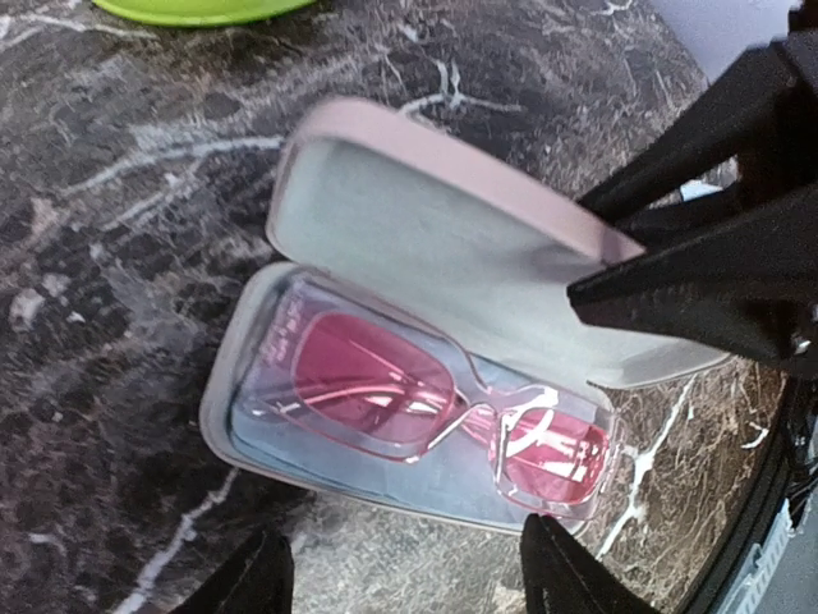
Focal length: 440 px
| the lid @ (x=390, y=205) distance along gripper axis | 5 centimetres |
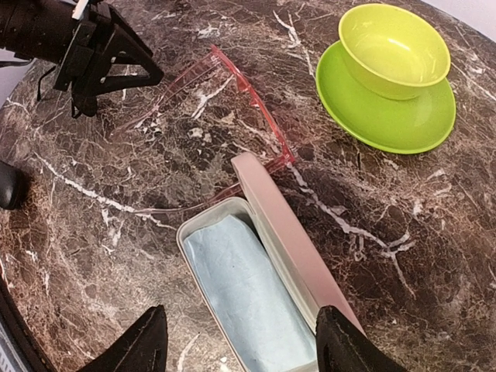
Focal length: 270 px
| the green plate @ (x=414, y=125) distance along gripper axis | 16 centimetres |
